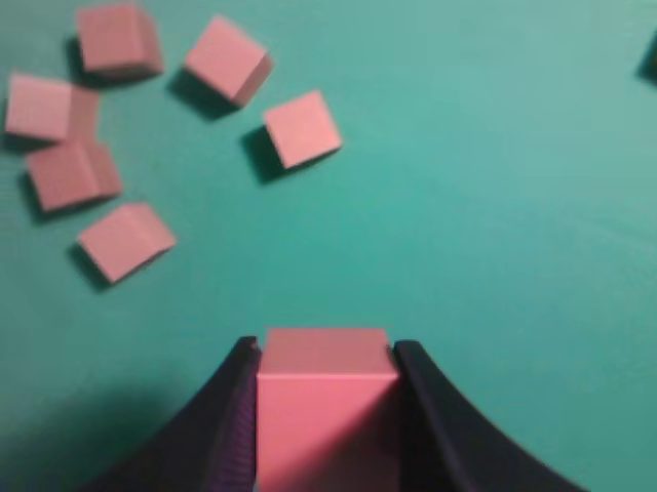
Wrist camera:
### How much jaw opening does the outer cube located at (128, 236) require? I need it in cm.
The outer cube located at (128, 236): about 3.9 cm.

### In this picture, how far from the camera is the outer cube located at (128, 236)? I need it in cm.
Roughly 25.2 cm from the viewpoint.

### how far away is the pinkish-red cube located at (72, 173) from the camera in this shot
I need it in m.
0.251 m, roughly.

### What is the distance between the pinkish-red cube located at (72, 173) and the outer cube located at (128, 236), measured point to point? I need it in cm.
Roughly 4.1 cm in a straight line.

